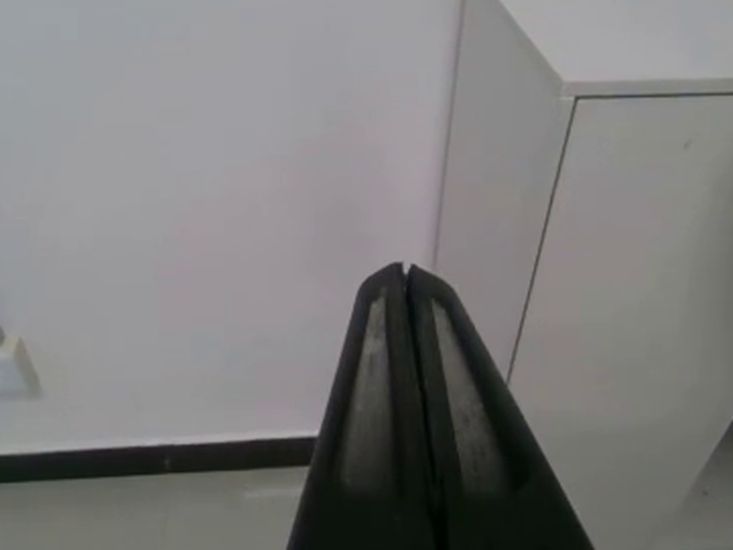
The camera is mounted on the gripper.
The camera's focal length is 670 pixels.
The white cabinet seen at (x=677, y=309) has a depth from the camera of 48.0 cm.
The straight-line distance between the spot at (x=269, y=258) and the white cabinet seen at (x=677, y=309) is 40.6 cm.
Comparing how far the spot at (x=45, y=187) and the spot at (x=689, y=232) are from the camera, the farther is the spot at (x=45, y=187).
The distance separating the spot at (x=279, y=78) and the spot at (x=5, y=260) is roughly 34.5 cm.
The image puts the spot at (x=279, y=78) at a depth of 59.8 cm.
